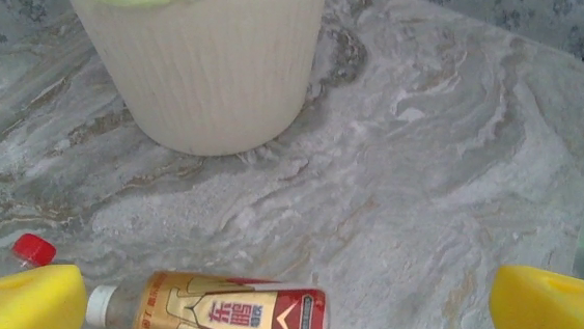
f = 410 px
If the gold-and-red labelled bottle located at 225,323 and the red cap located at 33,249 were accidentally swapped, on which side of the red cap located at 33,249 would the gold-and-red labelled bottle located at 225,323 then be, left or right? Left.
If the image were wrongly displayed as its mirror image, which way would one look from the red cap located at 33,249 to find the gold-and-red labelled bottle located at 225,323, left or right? Left.
